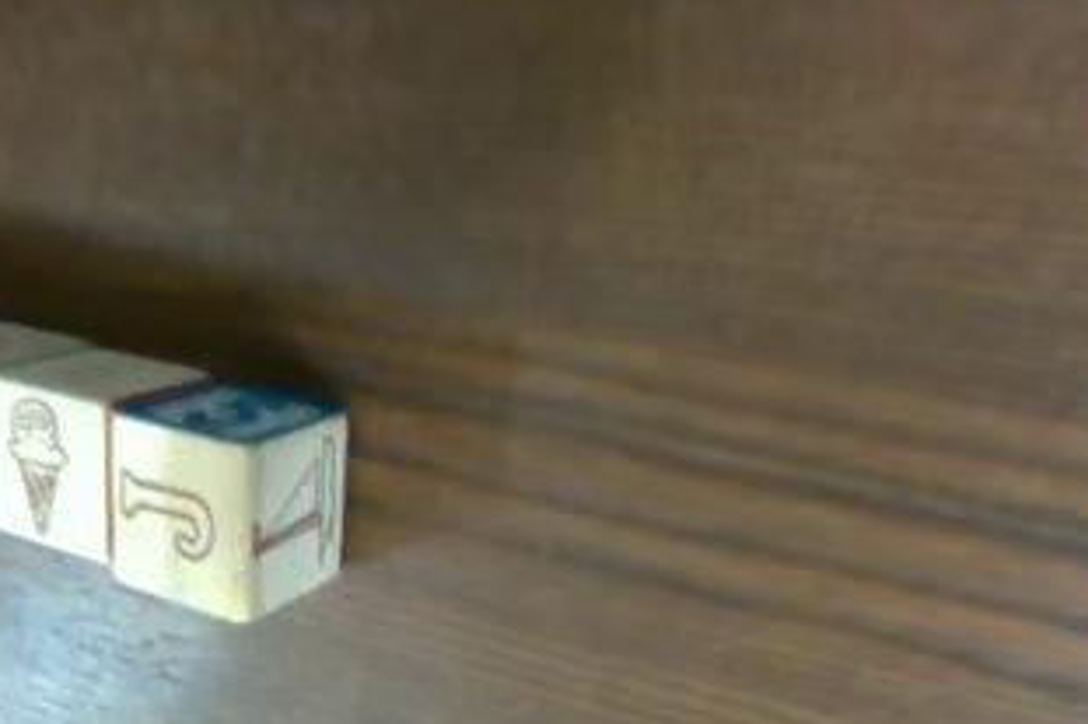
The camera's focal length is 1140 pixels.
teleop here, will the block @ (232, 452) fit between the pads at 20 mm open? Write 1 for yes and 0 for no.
0
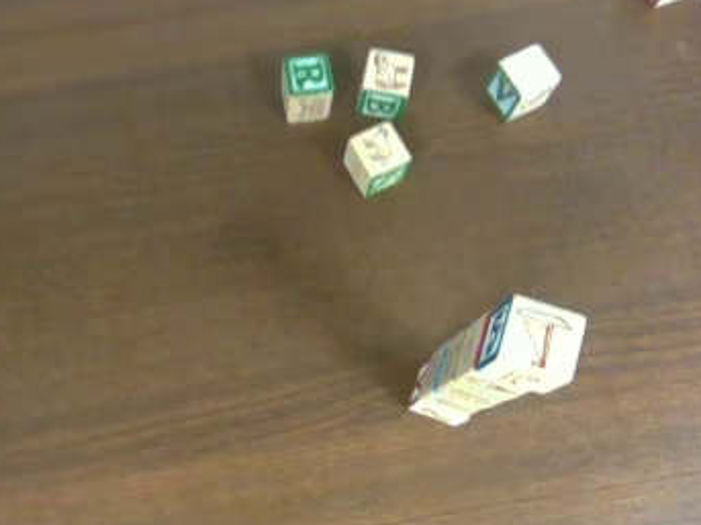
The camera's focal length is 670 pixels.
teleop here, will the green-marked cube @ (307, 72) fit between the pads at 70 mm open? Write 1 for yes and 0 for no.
1
